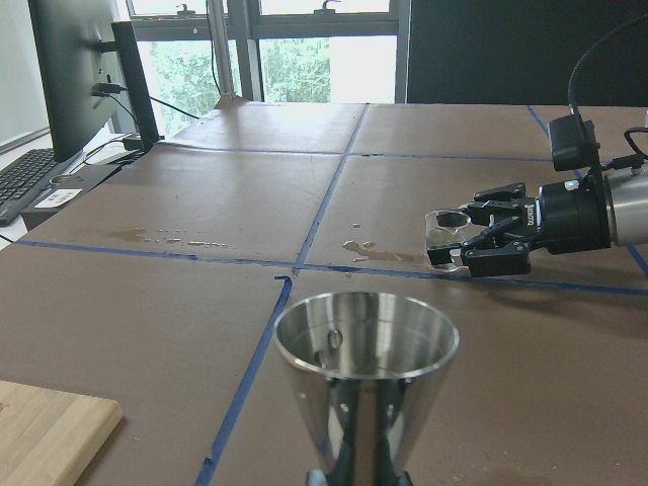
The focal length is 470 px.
shallower of point (598, 397) and point (227, 213)	Point (598, 397)
point (193, 197) camera range	75 cm
point (285, 280) camera range	54 cm
point (123, 89) camera range	102 cm
camera-to-point (72, 185) distance	90 cm
spatial distance point (598, 397) to point (72, 185)	91 cm
